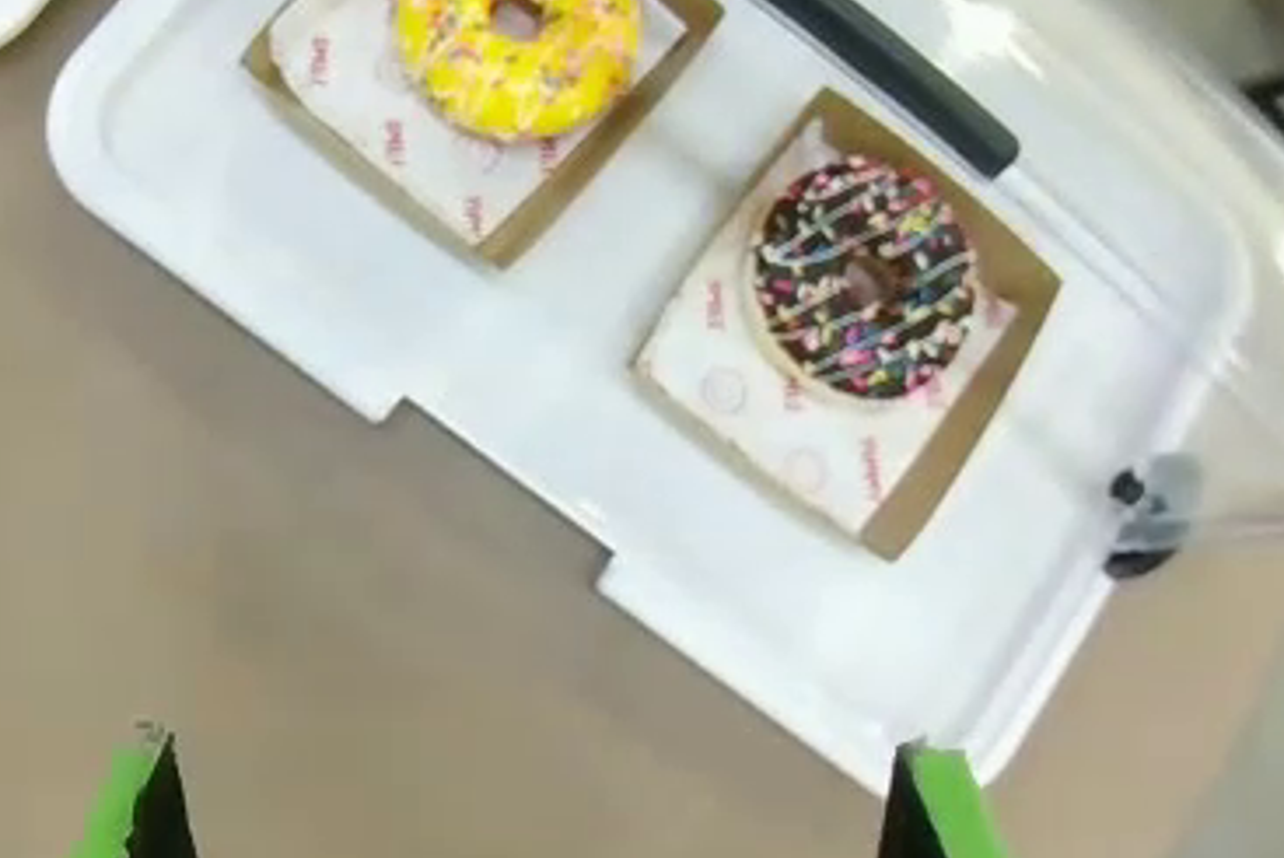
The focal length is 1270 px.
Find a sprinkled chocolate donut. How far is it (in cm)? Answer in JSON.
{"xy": [862, 260], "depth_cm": 47.4}
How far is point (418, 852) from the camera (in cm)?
47.0
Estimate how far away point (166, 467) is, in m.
0.473
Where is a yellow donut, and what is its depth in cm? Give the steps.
Pixel: (502, 85)
Edge pixels: (397, 24), (638, 24)
Size in pixels = 638 - 397 = 241 px
Real size ≈ 9.3 cm
Depth = focal length · real size / size in pixels = 1270 · 9.3 / 241 = 49.0 cm
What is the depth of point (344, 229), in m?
0.482
